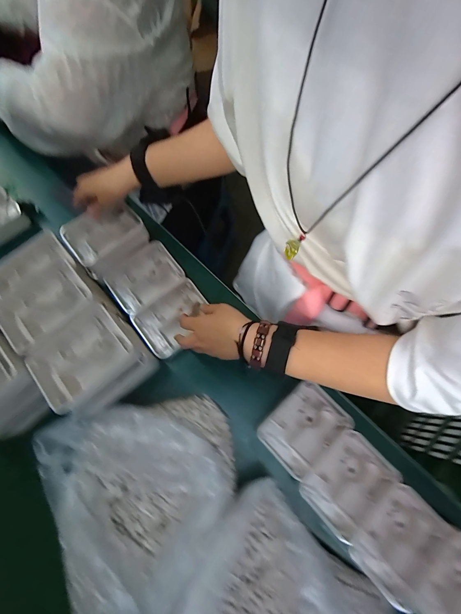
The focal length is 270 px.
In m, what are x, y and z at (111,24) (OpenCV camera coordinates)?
(-0.183, -0.438, 0.417)

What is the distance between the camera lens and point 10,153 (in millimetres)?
724

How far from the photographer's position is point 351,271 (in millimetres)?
202

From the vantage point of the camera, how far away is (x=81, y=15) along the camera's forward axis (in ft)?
1.32

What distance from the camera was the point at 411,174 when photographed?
0.472 ft

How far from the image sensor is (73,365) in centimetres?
38.7

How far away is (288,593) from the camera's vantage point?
0.33 meters

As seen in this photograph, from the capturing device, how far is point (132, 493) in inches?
16.23

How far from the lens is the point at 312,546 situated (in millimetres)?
347

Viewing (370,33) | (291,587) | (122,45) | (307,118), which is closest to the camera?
(370,33)

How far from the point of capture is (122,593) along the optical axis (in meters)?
0.30

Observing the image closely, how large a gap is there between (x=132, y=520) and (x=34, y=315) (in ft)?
1.09

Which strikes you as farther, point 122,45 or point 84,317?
point 122,45

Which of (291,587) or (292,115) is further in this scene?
(291,587)

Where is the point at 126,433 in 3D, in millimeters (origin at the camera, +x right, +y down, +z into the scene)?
(-146, 177, 378)

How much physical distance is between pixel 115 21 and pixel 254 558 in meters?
0.80

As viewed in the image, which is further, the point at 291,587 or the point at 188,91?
the point at 188,91

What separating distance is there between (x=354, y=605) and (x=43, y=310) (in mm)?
581

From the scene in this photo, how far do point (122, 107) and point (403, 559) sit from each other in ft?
2.89

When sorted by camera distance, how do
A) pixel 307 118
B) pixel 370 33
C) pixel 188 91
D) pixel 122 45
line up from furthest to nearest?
1. pixel 188 91
2. pixel 122 45
3. pixel 307 118
4. pixel 370 33

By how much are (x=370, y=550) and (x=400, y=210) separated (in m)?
0.51

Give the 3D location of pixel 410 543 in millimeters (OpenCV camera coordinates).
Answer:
(266, 351, 399)

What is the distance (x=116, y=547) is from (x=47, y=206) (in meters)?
0.64
